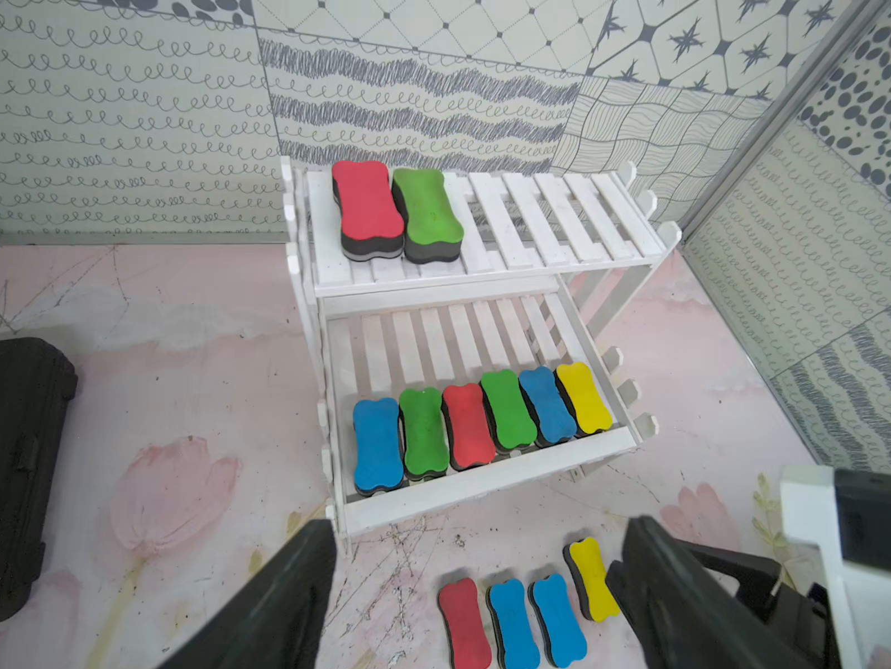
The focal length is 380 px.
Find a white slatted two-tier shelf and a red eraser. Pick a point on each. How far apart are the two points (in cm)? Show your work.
White slatted two-tier shelf: at (472, 481), depth ≈ 31.8 cm
Red eraser: at (365, 201), depth ≈ 24.2 cm
Offset in the image plane ≈ 20.8 cm
Depth offset = 31.8 - 24.2 = 7.6 cm
Straight-line distance = sqrt(offset in the image plane^2 + depth offset^2) = sqrt(20.8^2 + 7.6^2) = 22.1 cm
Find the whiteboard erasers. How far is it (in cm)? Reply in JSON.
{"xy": [508, 408], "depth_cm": 35.0}
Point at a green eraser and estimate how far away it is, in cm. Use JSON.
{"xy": [429, 210], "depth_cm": 24.9}
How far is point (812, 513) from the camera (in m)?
0.170
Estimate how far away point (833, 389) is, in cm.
62.4
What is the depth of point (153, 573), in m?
0.352
